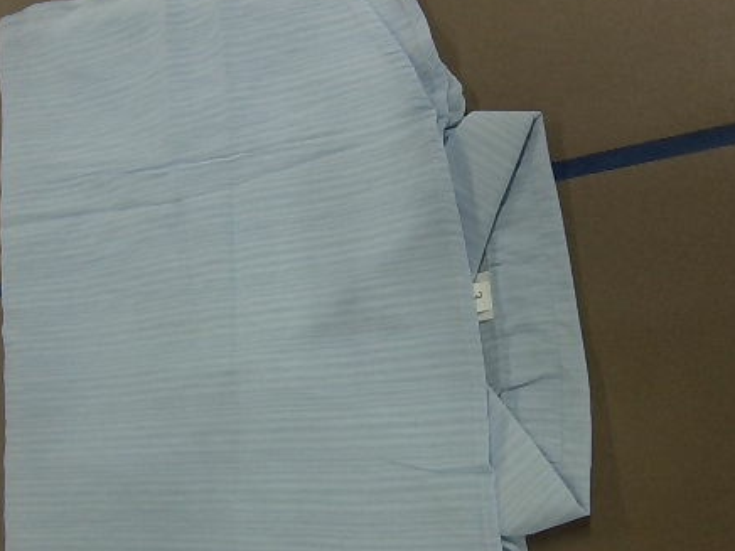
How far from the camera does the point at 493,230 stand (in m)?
0.406

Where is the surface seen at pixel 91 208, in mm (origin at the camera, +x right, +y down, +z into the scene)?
(-187, -46, 530)

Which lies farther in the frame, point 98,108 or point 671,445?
point 98,108

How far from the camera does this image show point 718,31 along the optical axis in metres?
0.379

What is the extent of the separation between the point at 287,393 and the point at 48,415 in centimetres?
18.9

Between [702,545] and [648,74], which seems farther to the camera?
[648,74]

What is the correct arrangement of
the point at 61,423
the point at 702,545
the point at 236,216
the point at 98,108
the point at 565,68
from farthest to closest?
the point at 98,108 → the point at 61,423 → the point at 236,216 → the point at 565,68 → the point at 702,545

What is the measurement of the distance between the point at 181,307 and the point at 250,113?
0.128 m

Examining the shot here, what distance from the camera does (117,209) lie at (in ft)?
1.705

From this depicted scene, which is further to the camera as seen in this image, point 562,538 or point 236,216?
point 236,216

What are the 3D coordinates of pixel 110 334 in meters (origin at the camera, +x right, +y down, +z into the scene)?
(-0.169, 0.039, 0.506)

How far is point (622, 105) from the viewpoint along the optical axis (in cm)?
39.1

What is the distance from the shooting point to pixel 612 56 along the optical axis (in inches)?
15.65

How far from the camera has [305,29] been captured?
48.3 centimetres

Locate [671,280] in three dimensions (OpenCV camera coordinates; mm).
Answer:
(141, 3, 367)

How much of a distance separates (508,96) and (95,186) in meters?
0.286

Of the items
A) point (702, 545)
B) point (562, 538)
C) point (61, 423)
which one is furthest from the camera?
point (61, 423)

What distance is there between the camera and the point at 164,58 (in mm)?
529

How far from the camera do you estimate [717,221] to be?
1.192ft

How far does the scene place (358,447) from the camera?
41.8 cm

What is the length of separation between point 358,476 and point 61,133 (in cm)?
33.2

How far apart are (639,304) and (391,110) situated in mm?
173

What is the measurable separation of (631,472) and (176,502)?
0.863ft
